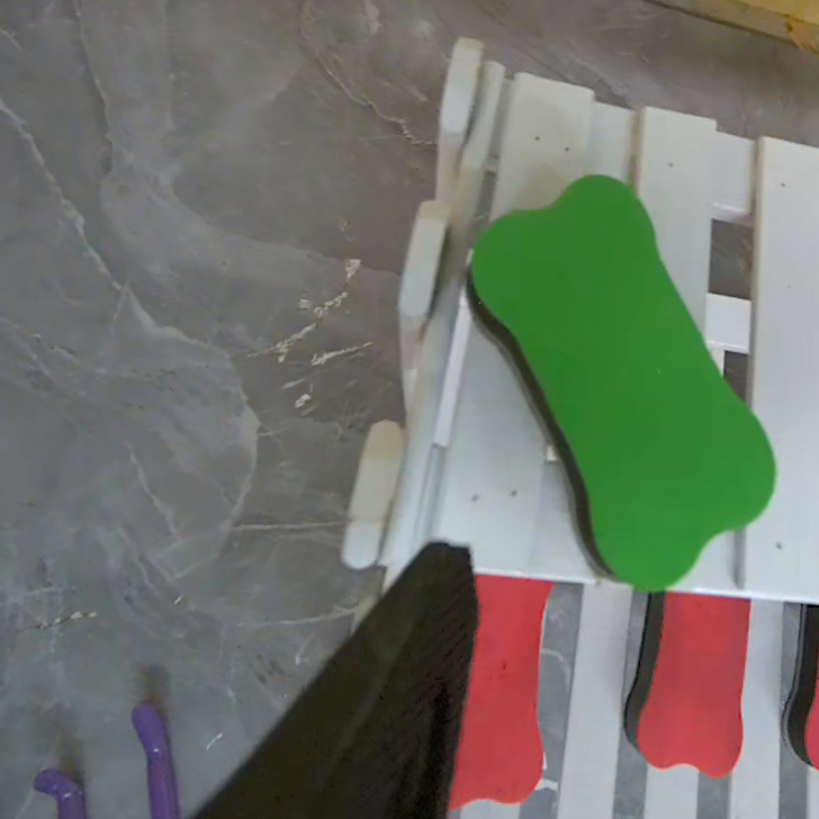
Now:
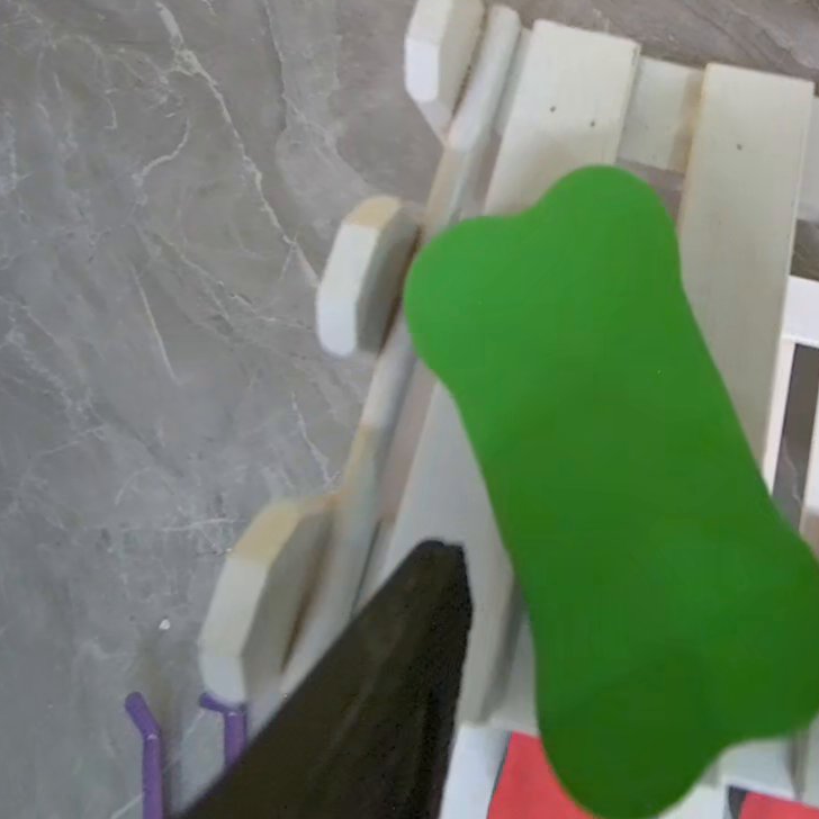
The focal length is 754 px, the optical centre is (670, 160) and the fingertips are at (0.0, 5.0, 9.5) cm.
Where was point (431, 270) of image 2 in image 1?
[488, 248]
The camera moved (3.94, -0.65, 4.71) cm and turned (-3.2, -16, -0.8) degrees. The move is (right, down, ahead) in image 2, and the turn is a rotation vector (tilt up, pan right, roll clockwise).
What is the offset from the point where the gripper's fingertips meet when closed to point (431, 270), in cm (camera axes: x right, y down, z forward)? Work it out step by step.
Same point in image 1: (488, 248)
Lens distortion: small
Without the rotation = (488, 248) rotated by (3.2, 16, 0.8) degrees = (702, 202)
Parallax in x = 702 - 431 = 271 px
Pixels from centre = 702 - 670 = 32 px
Depth = (focal length * move right - pixels from centre * move ahead) / parallax = (754 * 3.94 - 32 * 4.71) / 271 = (2970.76 - 150.72) / 271 = 2820.04 / 271 = 10.4 cm
Right of the camera = (x - centre x) * depth / focal length = (431 - 670) * 10.4 / 754 = -3.3 cm
Down from the camera = (y - centre y) * depth / focal length = (270 - 160) * 10.4 / 754 = 1.5 cm
From the fingertips = (right, down, depth) - fingertips = (-3.3, 1.5, 10.4) - (0.0, 5.0, 9.5) = (-3.3, -3.5, 0.9) cm
Between the fingers? no
